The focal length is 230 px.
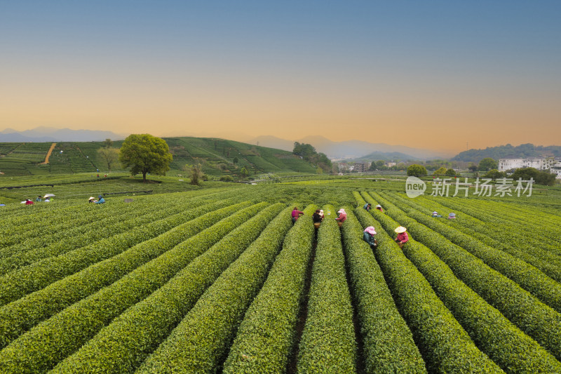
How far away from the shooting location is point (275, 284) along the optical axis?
32.1ft

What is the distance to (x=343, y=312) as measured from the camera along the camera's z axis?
27.1 feet

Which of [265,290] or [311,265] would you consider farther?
[311,265]

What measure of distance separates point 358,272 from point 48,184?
198ft

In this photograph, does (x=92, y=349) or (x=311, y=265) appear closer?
(x=92, y=349)

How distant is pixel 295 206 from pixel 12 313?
66.6 feet

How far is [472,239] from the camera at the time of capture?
1603cm

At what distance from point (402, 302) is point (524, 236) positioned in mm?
17727

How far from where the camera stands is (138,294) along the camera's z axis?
9.31m

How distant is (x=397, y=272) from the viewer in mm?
11023

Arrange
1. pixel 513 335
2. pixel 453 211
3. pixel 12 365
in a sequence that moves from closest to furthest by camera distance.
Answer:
pixel 12 365 < pixel 513 335 < pixel 453 211

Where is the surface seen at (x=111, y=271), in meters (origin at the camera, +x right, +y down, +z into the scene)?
(-7.96, 4.00, 10.70)

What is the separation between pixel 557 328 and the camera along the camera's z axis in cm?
767

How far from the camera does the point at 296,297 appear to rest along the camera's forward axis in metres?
9.30

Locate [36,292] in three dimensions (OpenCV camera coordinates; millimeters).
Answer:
(-9299, 4029, 8633)

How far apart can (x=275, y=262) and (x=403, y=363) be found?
7.04m

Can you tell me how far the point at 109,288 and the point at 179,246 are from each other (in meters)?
4.43

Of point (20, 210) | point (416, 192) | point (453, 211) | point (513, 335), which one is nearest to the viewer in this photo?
point (513, 335)

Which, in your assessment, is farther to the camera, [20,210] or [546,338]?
[20,210]

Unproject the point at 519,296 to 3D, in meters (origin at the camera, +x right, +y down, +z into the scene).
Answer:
(9.71, 4.43, 9.20)

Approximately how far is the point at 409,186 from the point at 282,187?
99.3 feet

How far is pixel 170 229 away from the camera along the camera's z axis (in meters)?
18.0

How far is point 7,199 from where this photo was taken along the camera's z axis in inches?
1251
